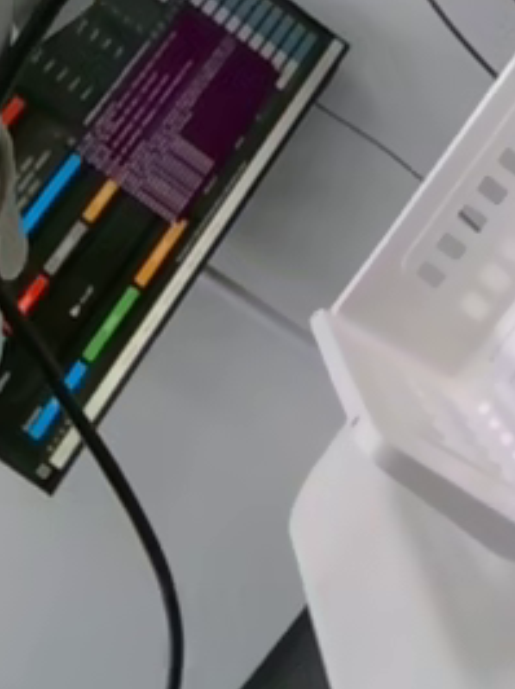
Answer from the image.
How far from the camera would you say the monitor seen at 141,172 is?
Around 199.1 centimeters.
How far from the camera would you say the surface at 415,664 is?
Around 62.5 centimeters.
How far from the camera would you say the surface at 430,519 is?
Around 70.9 centimeters.
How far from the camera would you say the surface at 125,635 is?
Around 259.5 centimeters.
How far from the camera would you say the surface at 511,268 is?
Around 74.8 centimeters.
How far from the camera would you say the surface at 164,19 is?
Around 202.3 centimeters.
